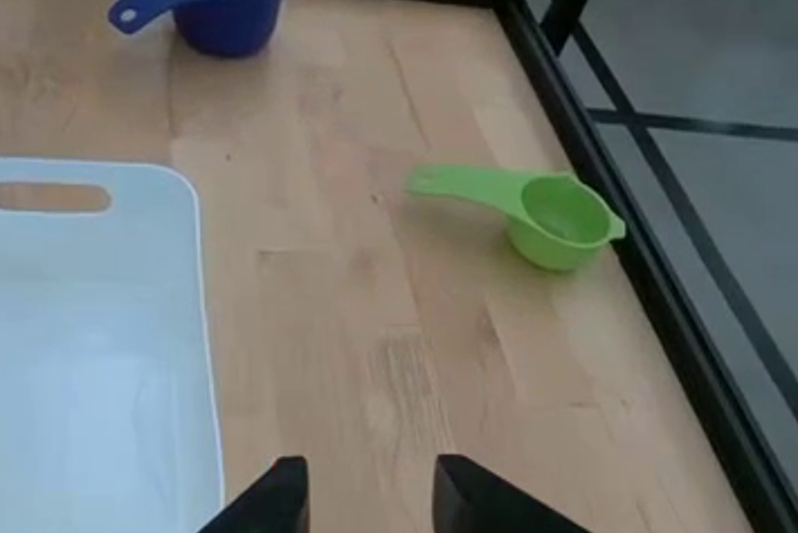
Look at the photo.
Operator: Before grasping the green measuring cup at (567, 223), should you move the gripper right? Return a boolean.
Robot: True
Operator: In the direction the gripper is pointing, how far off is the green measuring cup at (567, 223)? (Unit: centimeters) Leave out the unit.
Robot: 38.3
